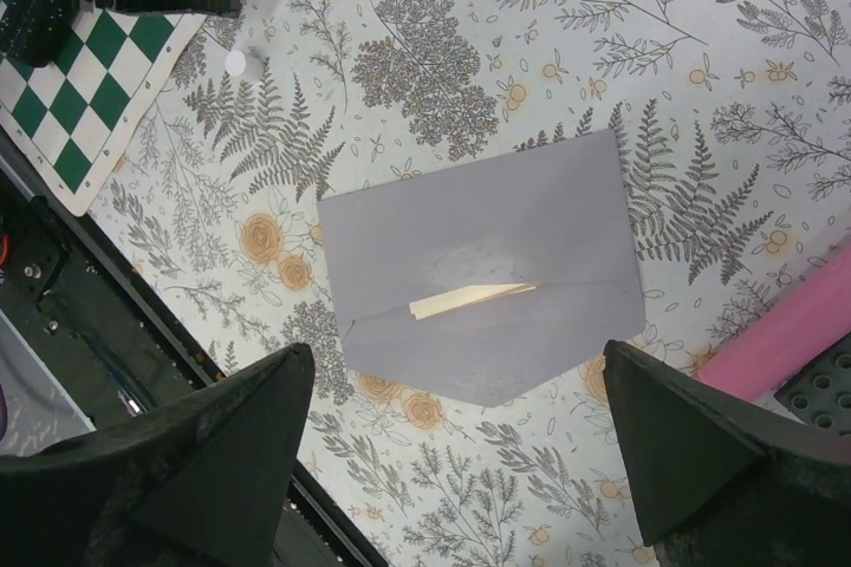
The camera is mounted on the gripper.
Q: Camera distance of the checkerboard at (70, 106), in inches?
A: about 18.2 inches
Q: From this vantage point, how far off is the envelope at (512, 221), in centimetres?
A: about 34.2 centimetres
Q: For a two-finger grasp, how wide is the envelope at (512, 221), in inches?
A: about 8.6 inches
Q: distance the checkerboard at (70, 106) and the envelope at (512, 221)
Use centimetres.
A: about 42.8 centimetres
